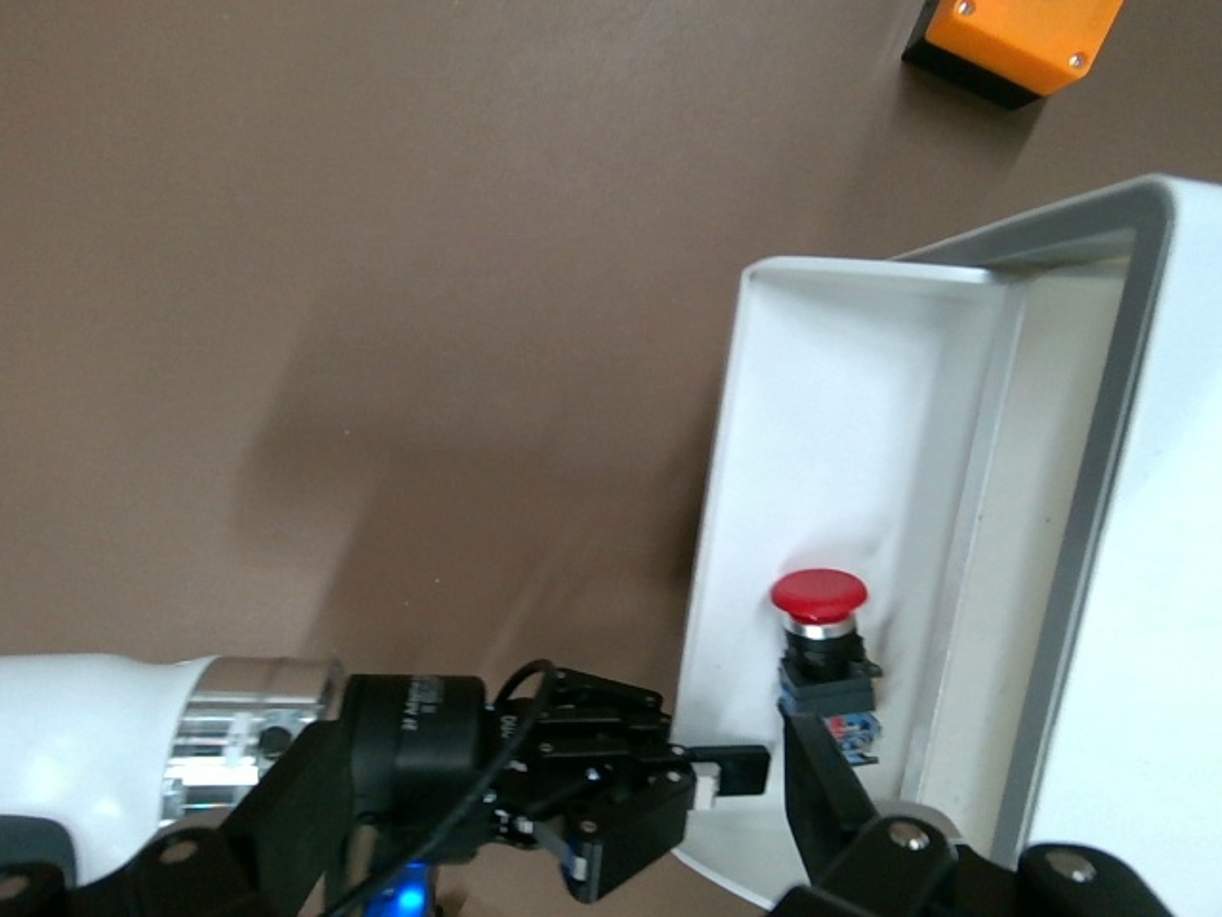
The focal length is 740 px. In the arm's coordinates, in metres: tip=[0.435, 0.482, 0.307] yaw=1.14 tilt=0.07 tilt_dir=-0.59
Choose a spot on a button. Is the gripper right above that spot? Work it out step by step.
Button: pixel (821, 640)
Going straight down, the gripper lands at: (598, 464)
Error right in the picture ~ 0.093 m
Error up in the picture ~ -0.039 m
Picture right, in the arm's axes = (cos(yaw), sin(yaw)) = (cos(1.14), sin(1.14)) = (0.418, 0.909)
Picture up, in the arm's axes = (-sin(yaw), cos(yaw)) = (-0.909, 0.418)
Move = error right * picture right + error up * picture up = 0.093 * (0.418, 0.909) + (-0.039) * (-0.909, 0.418) = (0.074, 0.068) m
Goal = tip + move = (0.435, 0.482) + (0.074, 0.068) = (0.509, 0.550) m
Length of the move = sqrt(0.074**2 + 0.068**2) = 0.100 m
Lined up (within 0.02 m)? 0.100 >= 0.02, so no
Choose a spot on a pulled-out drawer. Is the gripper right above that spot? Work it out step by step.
Pulled-out drawer: pixel (841, 344)
Going straight down, the gripper lands at: (598, 464)
Error right in the picture ~ 0.097 m
Error up in the picture ~ 0.079 m
Picture right, in the arm's axes = (cos(yaw), sin(yaw)) = (cos(1.14), sin(1.14)) = (0.418, 0.909)
Picture up, in the arm's axes = (-sin(yaw), cos(yaw)) = (-0.909, 0.418)
Move = error right * picture right + error up * picture up = 0.097 * (0.418, 0.909) + 0.079 * (-0.909, 0.418) = (-0.031, 0.121) m
Goal = tip + move = (0.435, 0.482) + (-0.031, 0.121) = (0.404, 0.603) m
Length of the move = sqrt((-0.031)**2 + 0.121**2) = 0.125 m
Lined up (within 0.02 m)? 0.125 >= 0.02, so no
